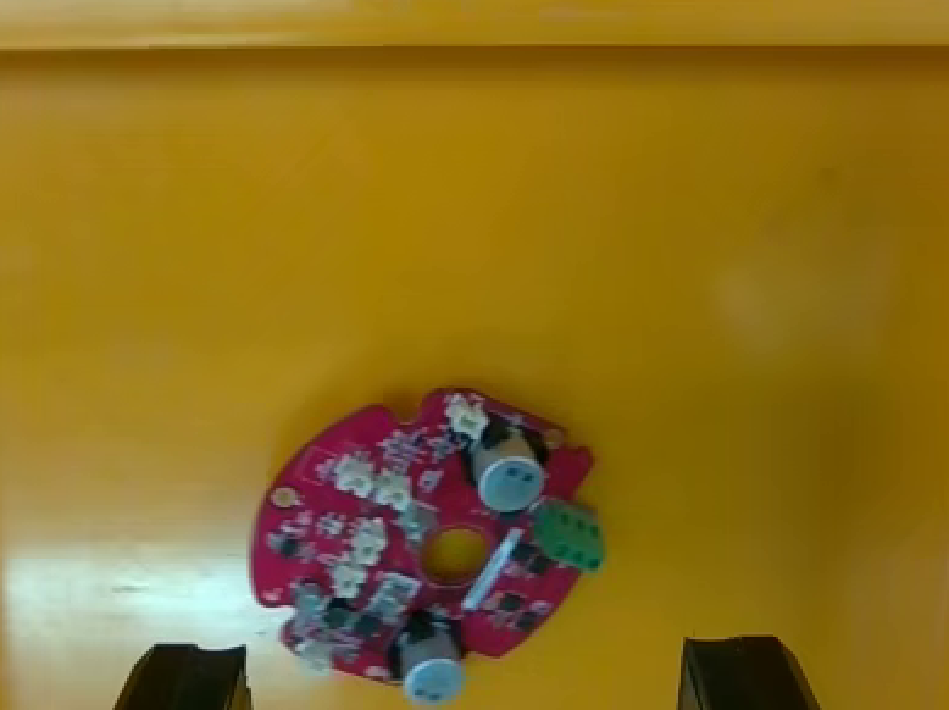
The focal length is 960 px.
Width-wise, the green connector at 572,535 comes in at 20mm.
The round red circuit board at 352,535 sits 245mm from the camera.
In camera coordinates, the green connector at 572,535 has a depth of 248mm.
